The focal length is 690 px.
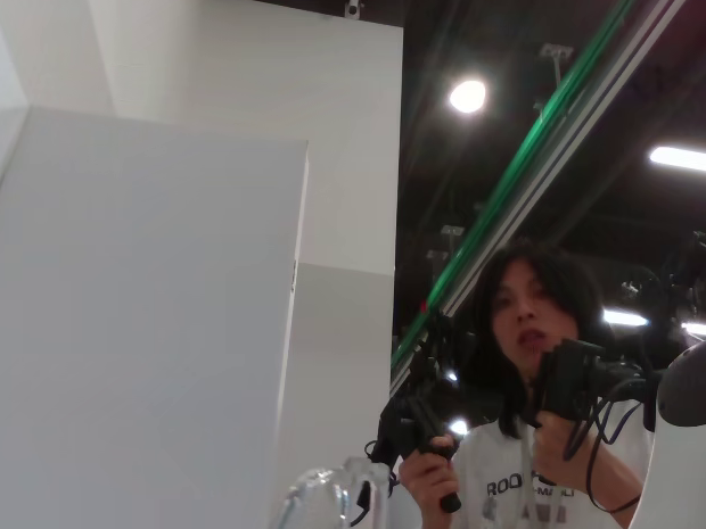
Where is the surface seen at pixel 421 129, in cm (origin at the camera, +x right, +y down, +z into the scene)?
(42.7, -84.2, 431.8)

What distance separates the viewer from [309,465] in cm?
179.5

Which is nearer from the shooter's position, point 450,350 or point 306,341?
point 450,350

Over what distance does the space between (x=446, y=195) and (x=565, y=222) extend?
795 mm

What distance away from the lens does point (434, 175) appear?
4.635 metres

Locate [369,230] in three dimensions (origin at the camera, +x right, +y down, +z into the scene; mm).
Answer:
(52, -108, 2182)

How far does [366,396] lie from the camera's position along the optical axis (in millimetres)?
1916

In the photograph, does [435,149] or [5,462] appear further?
[435,149]

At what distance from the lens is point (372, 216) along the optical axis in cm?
220.8

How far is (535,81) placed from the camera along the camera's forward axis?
3.819 metres

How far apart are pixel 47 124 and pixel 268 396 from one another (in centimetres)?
49.6

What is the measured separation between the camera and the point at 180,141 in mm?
967

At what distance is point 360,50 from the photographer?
255.6 cm

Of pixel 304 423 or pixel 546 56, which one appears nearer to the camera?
pixel 304 423

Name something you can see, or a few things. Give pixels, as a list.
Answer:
- person (534, 365)
- clear lens (326, 503)

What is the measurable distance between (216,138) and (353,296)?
3.710ft

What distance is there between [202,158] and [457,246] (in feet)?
14.280

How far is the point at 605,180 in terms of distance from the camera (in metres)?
4.254
